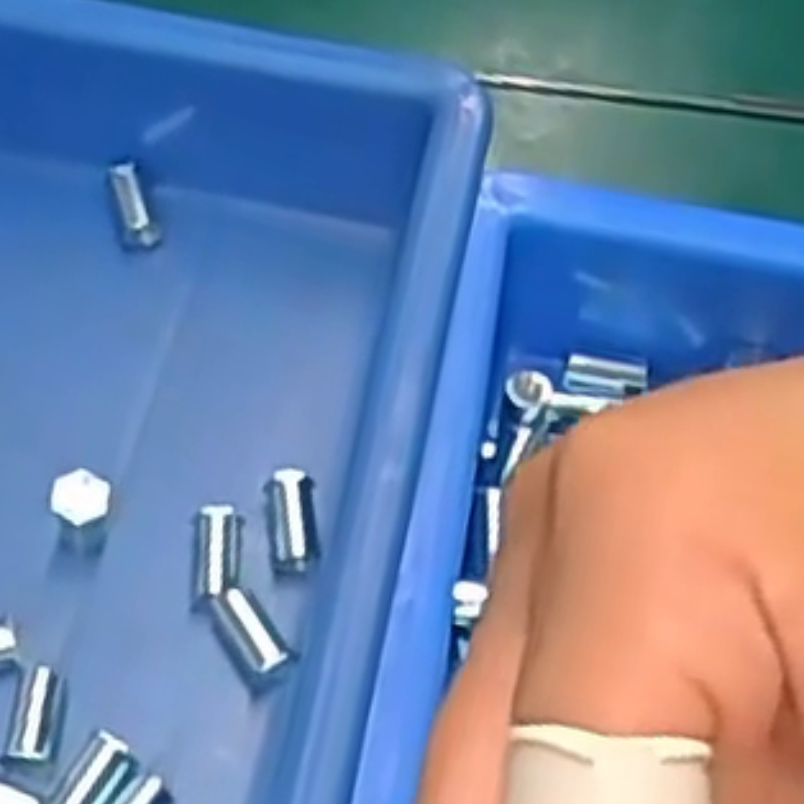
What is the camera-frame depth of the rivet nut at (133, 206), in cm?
34.5
